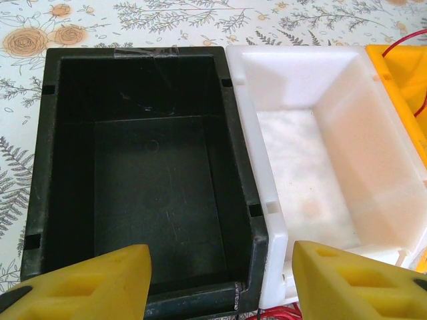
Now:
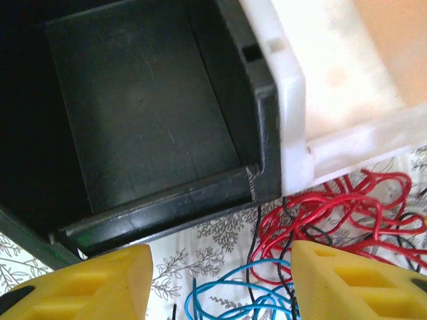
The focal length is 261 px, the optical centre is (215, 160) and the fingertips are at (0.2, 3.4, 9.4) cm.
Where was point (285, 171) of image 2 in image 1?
[264, 291]
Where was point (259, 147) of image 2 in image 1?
[248, 271]
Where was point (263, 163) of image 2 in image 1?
[249, 284]
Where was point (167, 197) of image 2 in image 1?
[170, 297]
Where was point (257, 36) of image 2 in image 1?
[260, 198]
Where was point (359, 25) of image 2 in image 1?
[330, 172]
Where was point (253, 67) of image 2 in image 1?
[255, 220]
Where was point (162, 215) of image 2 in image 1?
[161, 311]
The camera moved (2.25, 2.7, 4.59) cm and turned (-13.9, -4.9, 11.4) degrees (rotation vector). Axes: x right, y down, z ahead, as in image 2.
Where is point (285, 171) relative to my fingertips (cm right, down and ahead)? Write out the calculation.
In image 1: (264, 291)
Lens distortion: small
Without the rotation = (264, 291) rotated by (13.9, 4.9, -11.4) degrees = (300, 208)
Shift in y = 208 - 171 = 37 px
Pixels from centre = 208 - 160 = 48 px
Depth = (focal length * move down - pixels from centre * move ahead) / shift = (261 * 2.7 - 48 * 4.59) / 37 = (704.7 - 220.32) / 37 = 484.38 / 37 = 13.1 cm
Right of the camera = (x - centre x) * depth / focal length = (285 - 215) * 13.1 / 261 = 3.5 cm
Down from the camera = (y - centre y) * depth / focal length = (171 - 160) * 13.1 / 261 = 0.6 cm
Offset = (right, down, depth) - fingertips = (3.5, 0.6, 13.1) - (0.2, 3.4, 9.4) = (3.3, -2.8, 3.7) cm
If I closed now, would that point be between the fingertips? no
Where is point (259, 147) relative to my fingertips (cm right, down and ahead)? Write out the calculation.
In image 1: (248, 271)
Lens distortion: small
Without the rotation = (248, 271) rotated by (13.9, 4.9, -11.4) degrees = (282, 193)
Shift in y = 193 - 147 = 46 px
Pixels from centre = 193 - 160 = 33 px
Depth = (focal length * move down - pixels from centre * move ahead) / shift = (261 * 2.7 - 33 * 4.59) / 46 = (704.7 - 151.47) / 46 = 553.23 / 46 = 12.0 cm
Right of the camera = (x - centre x) * depth / focal length = (259 - 215) * 12.0 / 261 = 2.0 cm
Down from the camera = (y - centre y) * depth / focal length = (147 - 160) * 12.0 / 261 = -0.6 cm
Offset = (right, down, depth) - fingertips = (2.0, -0.6, 12.0) - (0.2, 3.4, 9.4) = (1.8, -4.0, 2.6) cm
If I closed now, would that point be between the fingertips? no
